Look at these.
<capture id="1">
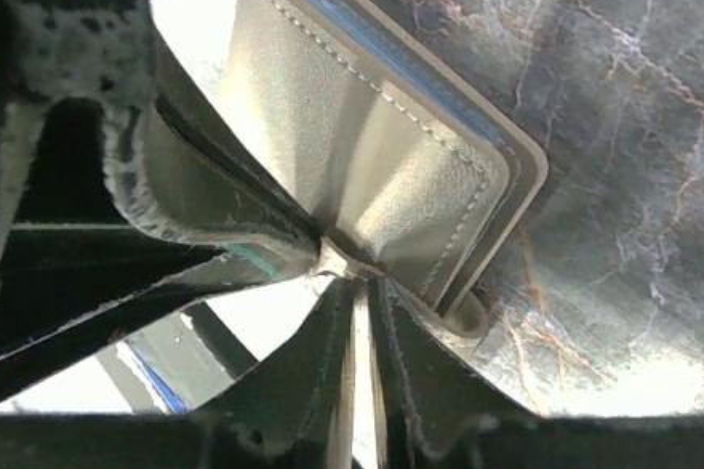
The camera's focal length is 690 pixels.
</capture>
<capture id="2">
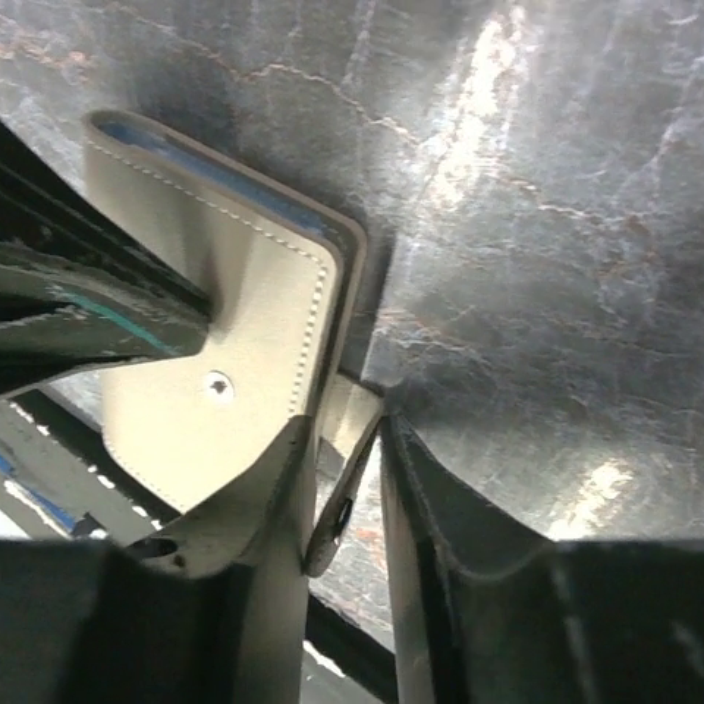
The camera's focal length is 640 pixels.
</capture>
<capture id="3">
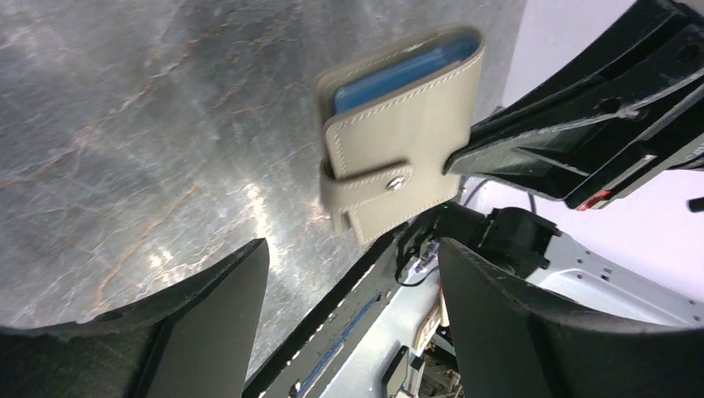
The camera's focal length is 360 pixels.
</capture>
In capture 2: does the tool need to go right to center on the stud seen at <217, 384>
No

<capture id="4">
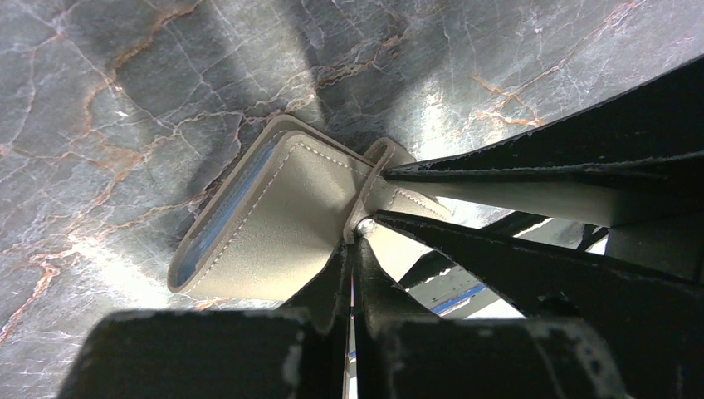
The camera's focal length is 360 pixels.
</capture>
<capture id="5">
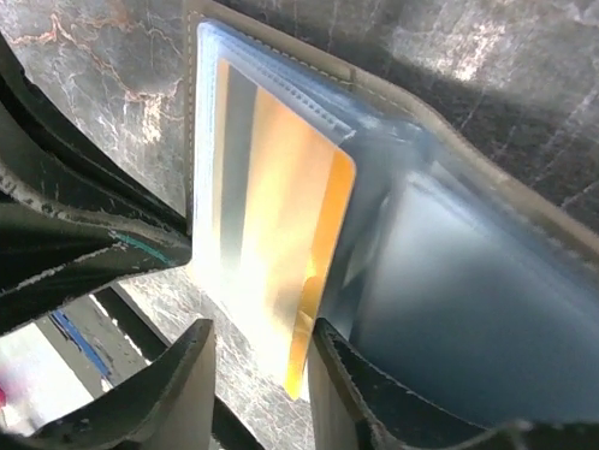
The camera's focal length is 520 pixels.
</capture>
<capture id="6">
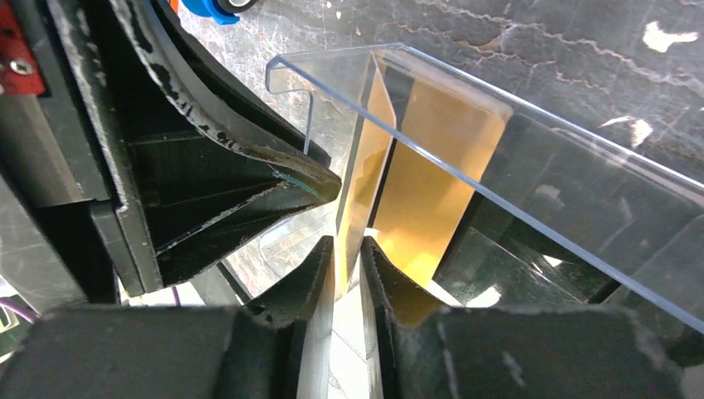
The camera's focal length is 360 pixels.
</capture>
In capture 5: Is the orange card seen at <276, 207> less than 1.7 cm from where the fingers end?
No

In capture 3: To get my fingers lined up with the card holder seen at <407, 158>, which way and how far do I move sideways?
2.5 cm to the right

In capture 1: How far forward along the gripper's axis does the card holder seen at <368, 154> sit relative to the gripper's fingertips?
1.8 cm

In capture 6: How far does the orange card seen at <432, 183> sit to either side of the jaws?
3.4 cm to the right

